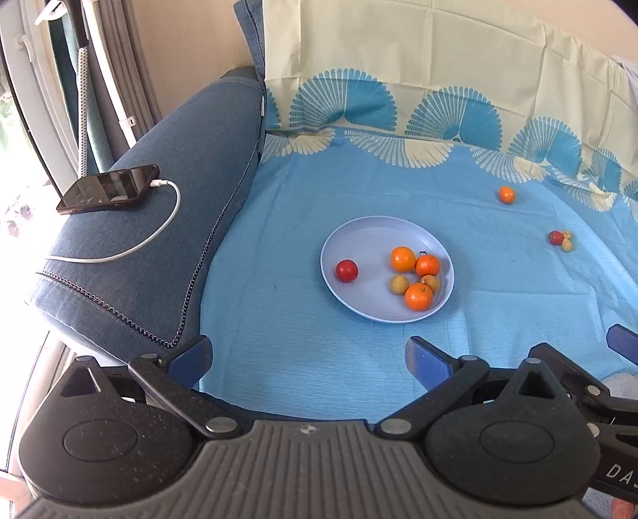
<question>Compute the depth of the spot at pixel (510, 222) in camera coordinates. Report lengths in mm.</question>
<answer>488 millimetres</answer>
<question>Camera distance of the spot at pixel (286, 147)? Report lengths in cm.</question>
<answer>64.3 centimetres</answer>
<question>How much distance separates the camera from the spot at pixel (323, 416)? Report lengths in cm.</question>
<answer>30.4 centimetres</answer>
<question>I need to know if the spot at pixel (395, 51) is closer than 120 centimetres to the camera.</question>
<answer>yes</answer>
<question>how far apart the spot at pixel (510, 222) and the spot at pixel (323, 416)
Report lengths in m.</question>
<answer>0.494 metres</answer>
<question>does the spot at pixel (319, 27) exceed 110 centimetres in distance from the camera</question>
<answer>no</answer>
